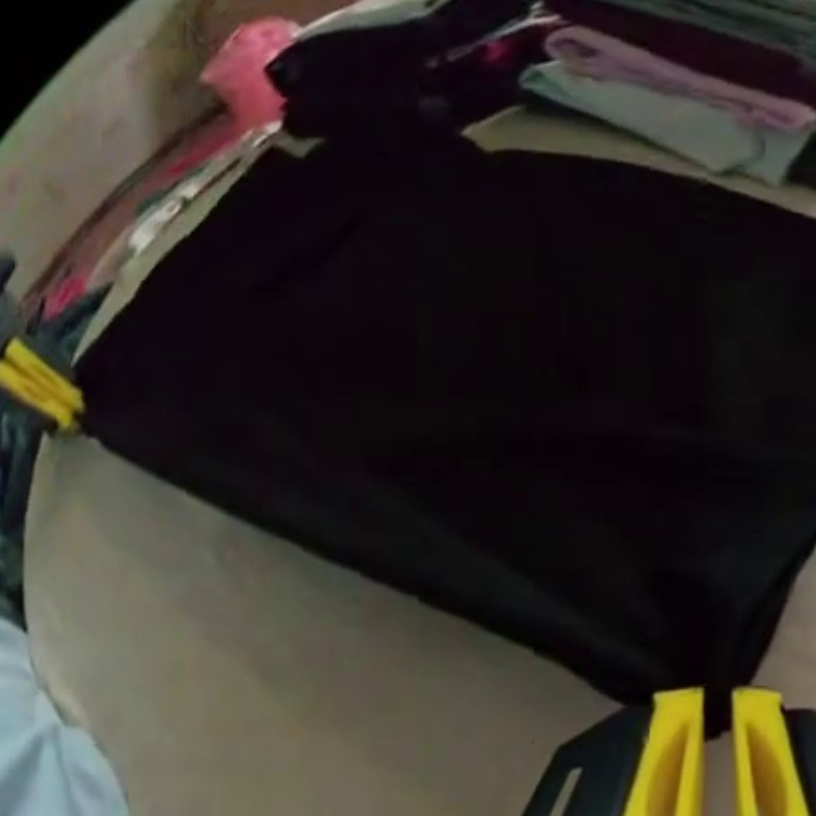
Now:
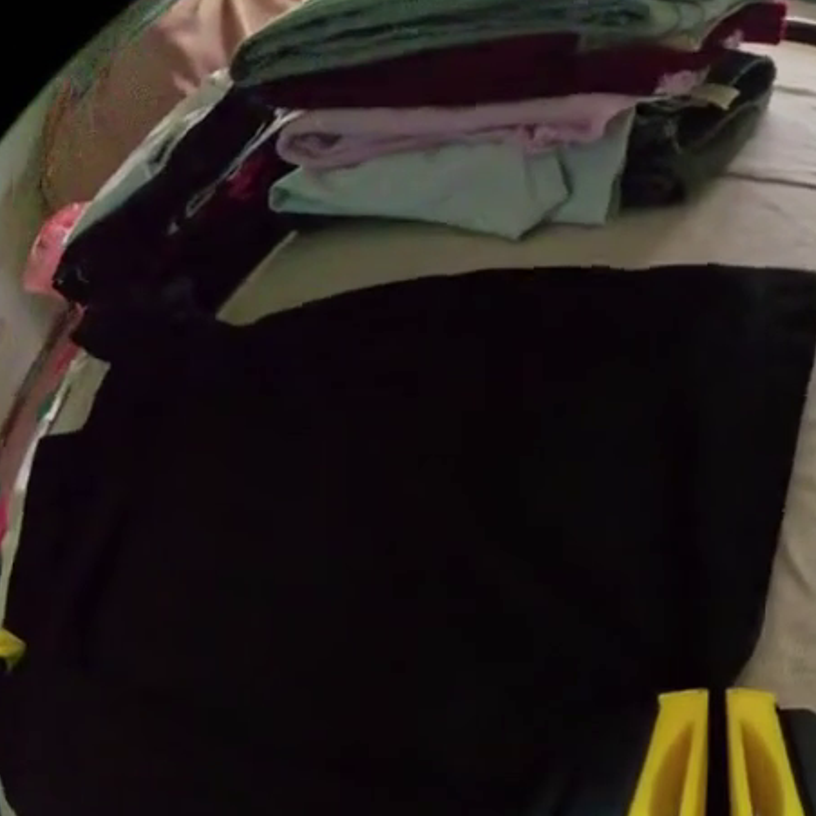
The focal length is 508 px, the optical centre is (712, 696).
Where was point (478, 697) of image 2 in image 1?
[661, 387]
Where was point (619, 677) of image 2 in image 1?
[755, 403]
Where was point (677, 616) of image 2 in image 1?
[795, 386]
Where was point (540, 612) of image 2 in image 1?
[712, 358]
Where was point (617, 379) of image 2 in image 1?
[779, 268]
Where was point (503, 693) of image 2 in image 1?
[679, 390]
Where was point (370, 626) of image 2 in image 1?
[589, 333]
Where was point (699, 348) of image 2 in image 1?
out of view
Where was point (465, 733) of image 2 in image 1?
[646, 403]
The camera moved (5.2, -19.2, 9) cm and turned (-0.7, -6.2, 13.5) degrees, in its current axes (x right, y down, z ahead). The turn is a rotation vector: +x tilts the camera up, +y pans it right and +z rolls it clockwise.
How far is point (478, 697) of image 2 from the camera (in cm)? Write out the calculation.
Same point in image 1: (661, 387)
Lens distortion: too large to triangulate
Depth ≈ 20.3 cm
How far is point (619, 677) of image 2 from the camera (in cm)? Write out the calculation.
Same point in image 1: (755, 403)
Lens distortion: too large to triangulate
Depth ≈ 20.6 cm
